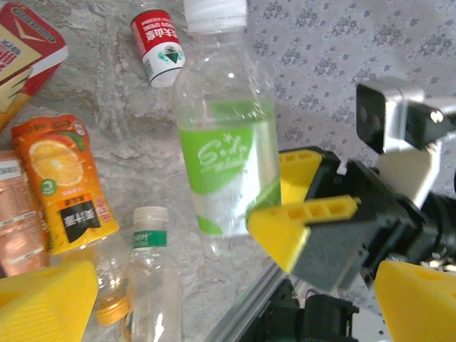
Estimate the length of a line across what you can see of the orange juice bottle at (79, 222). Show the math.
Actual span: about 20.2 cm
Edges: (43, 117), (114, 322)
Apparent span = sqrt((114 - 43)^2 + (322 - 117)^2) = 217 px
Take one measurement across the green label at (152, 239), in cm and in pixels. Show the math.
Actual span: about 3.6 cm
Edges: (134, 239), (166, 239)
Apparent span = 166 - 134 = 32 px
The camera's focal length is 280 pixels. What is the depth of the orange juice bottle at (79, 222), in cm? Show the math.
Distance = focal length * actual span / apparent span = 280 * 20.2 / 217 = 26.1 cm
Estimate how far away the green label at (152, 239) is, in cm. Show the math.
Distance = focal length * actual span / apparent span = 280 * 3.6 / 32 = 31.5 cm
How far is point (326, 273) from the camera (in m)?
0.17
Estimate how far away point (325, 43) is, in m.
0.61
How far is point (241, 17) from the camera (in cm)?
14.0
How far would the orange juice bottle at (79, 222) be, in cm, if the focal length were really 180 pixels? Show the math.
Distance = focal length * actual span / apparent span = 180 * 20.2 / 217 = 16.8 cm
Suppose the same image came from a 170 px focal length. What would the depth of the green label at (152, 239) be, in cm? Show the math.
Distance = focal length * actual span / apparent span = 170 * 3.6 / 32 = 19.1 cm
